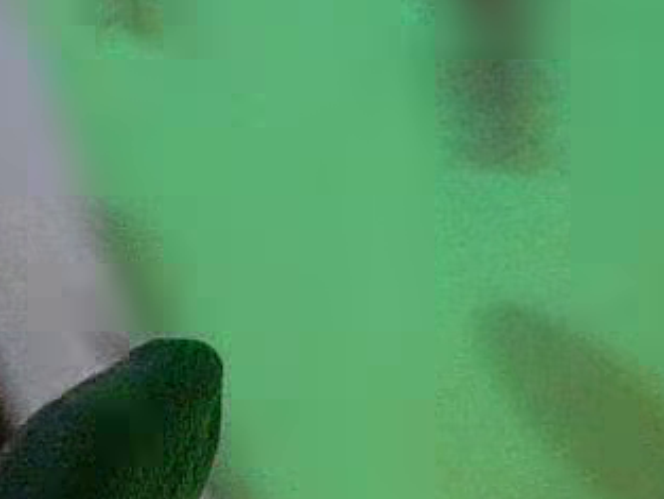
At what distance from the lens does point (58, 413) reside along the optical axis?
84mm

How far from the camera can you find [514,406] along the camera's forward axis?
139 mm

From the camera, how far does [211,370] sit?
0.10 meters

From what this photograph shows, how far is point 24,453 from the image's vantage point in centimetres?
7.7

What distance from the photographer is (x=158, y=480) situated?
79 mm

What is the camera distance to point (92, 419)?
8.0cm

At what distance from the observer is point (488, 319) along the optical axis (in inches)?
5.33

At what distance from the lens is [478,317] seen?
13.7 cm

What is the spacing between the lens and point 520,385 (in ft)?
0.45
